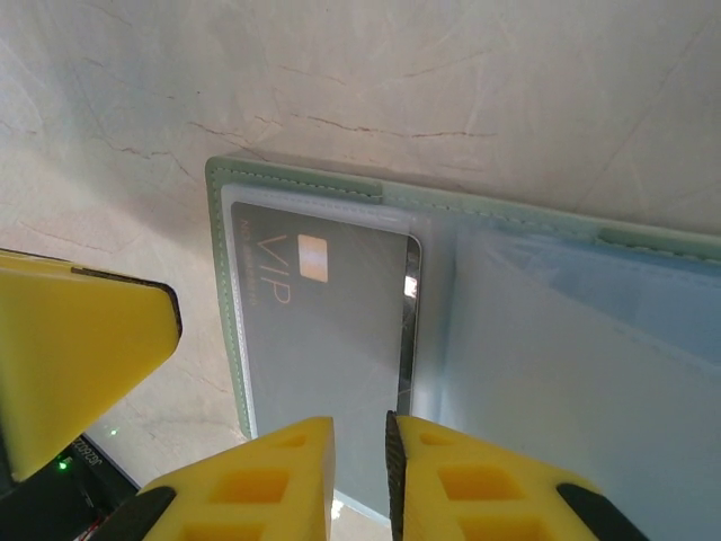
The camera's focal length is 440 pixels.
est. distance the surface at 433,395 to the surface at 687,178:
0.06m
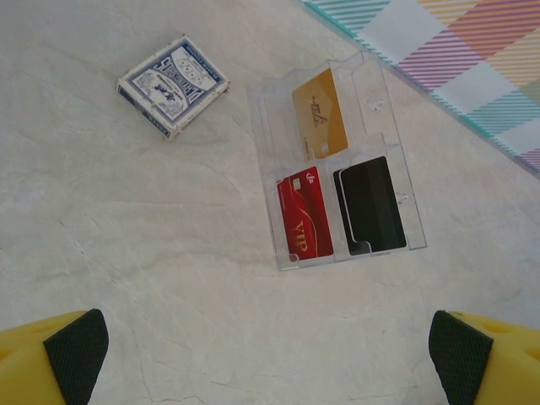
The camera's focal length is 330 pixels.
est. distance the surface at 224,332 to the surface at 502,261:
0.48m
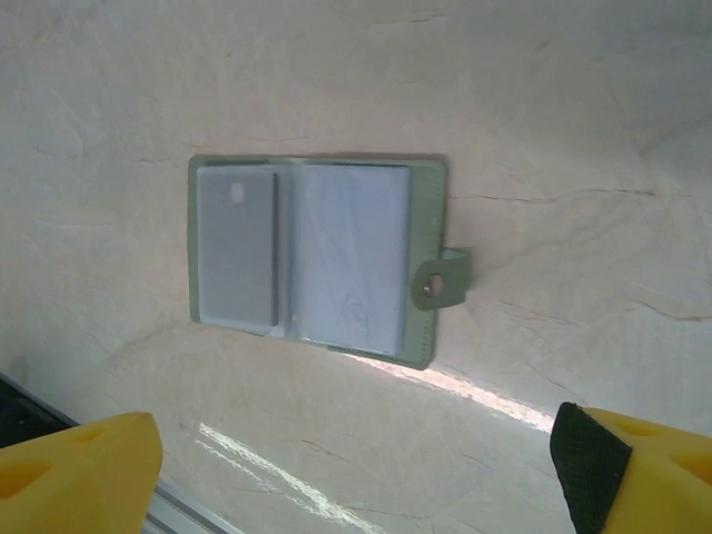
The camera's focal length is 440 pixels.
est. distance the surface at 631,487 to the surface at 312,134:
0.21m
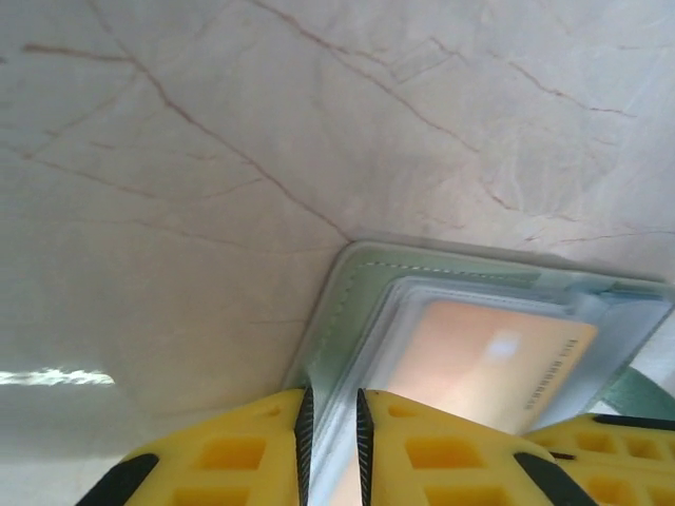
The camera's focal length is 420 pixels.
est. distance the surface at 370,190 to the surface at 619,127:
0.06m
